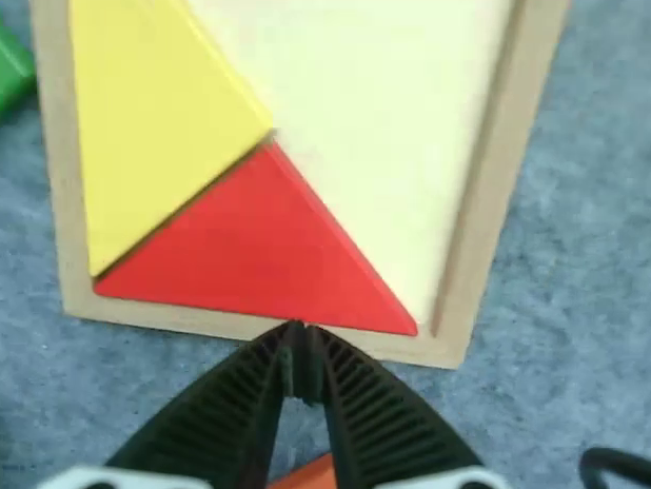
Operator: how far away is the red triangle at [255, 256] from the yellow triangle at [156, 130]
(Unit: metres)
Robot: 0.040 m
Operator: Give me the depth of point [501, 110]. (Unit: metres)
Robot: 0.116 m
Operator: What's the depth to the yellow triangle at [156, 130], in metres?
Robot: 0.118 m
